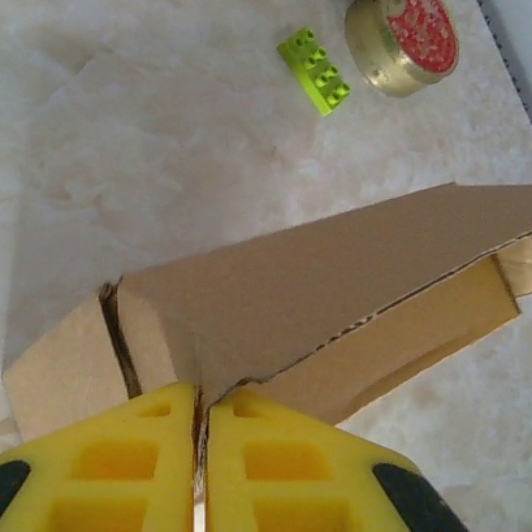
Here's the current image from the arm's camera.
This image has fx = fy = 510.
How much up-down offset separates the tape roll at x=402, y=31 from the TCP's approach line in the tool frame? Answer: 1.3 inches up in the wrist view.
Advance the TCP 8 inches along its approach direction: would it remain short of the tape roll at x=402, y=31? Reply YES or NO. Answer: YES
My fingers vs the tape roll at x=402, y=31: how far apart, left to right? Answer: Close to 6.3 inches to the right.
